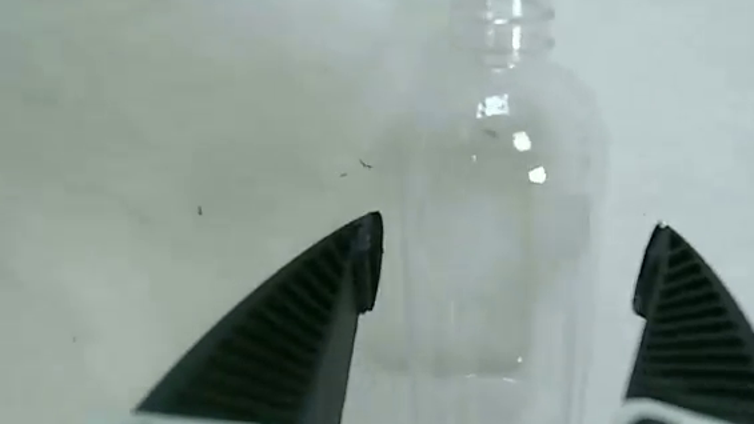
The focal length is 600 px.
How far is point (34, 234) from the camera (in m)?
0.156
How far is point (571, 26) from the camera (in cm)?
14.3
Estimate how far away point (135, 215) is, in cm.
15.4
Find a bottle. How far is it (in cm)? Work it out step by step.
Position in the image: (499, 179)
Edges: (405, 235), (590, 239)
Span in the image = √((590 − 405)² + (239 − 235)²) = 185 px
Actual span ≈ 4.9 cm
Distance from the camera = focal length × actual span / span in the image = 600 × 4.9 / 185 = 15.9 cm
